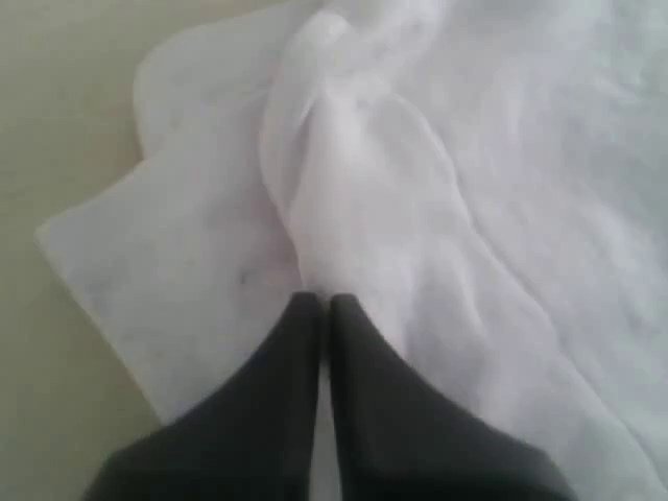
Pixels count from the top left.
Which is the far one, the point at (351, 320) or the point at (428, 92)?
[A] the point at (428, 92)
[B] the point at (351, 320)
A

Give me the range from the camera to the point at (78, 468).
[A] 40mm
[B] 141mm
[C] 75mm
B

Estimate depth: the point at (511, 37).
[A] 411mm
[B] 91mm
[C] 193mm
[D] 43mm
C

90mm — is the point at (65, 19) closer than that to the camera?
[A] No
[B] Yes
A

Could you estimate how far the point at (135, 158) is from the camera?
[A] 258mm
[B] 162mm
B

Tell me the distance from the camera to the point at (199, 56).
[A] 339mm
[B] 661mm
[C] 174mm
C

